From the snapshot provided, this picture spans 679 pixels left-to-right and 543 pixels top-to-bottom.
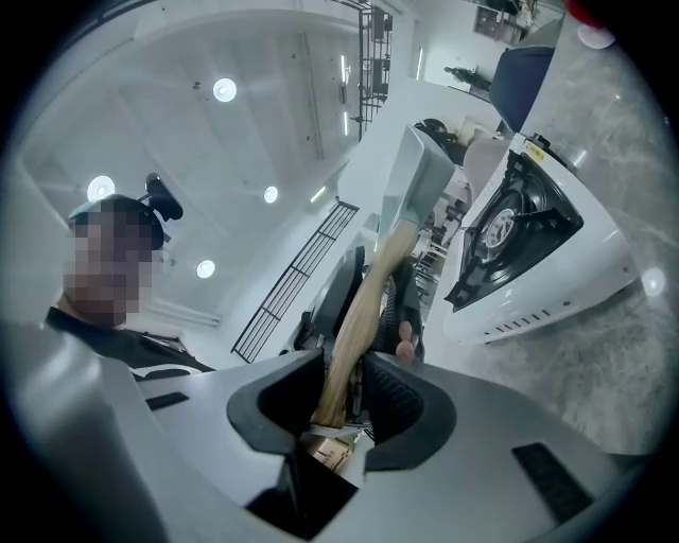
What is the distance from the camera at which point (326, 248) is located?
181.54 inches

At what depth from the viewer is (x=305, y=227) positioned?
16.281 feet

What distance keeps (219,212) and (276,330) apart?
3215 mm

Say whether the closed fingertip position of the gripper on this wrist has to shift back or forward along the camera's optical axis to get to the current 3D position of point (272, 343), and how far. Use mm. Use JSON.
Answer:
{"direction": "forward", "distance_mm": 3383}

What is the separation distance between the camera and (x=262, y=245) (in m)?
4.673

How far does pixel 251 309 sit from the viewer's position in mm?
3821

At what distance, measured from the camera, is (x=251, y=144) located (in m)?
3.136

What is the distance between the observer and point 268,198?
4.224 m

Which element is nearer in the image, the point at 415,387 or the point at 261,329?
the point at 415,387

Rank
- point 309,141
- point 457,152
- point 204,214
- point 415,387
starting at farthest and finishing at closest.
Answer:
point 309,141
point 204,214
point 457,152
point 415,387

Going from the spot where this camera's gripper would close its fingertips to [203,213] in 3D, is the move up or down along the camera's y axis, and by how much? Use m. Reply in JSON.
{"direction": "up", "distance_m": 1.368}

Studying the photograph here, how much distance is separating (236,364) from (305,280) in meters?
2.724

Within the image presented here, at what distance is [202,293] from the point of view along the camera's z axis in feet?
10.920

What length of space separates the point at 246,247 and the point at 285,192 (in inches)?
84.39

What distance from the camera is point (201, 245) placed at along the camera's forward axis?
9.999 ft

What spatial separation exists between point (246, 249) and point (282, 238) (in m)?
1.157

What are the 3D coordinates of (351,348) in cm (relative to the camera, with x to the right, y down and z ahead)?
(0.6, 4.9, 9.4)

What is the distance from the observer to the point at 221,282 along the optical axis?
375.7 centimetres

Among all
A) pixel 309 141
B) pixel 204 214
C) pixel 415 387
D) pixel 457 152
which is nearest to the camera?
pixel 415 387

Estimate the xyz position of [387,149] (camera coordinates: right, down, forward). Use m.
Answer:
(1.005, -2.721, 2.992)

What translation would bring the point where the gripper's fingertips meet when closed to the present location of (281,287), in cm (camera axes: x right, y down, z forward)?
(-161.9, 40.1, 399.8)

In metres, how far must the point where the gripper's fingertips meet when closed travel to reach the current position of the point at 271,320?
4.218

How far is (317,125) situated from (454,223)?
5.321 m

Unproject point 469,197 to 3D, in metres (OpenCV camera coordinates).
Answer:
(2.627, -1.519, 2.636)

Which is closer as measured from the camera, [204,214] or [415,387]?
[415,387]

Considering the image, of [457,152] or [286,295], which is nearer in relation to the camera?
[457,152]

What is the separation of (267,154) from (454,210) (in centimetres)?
470.1
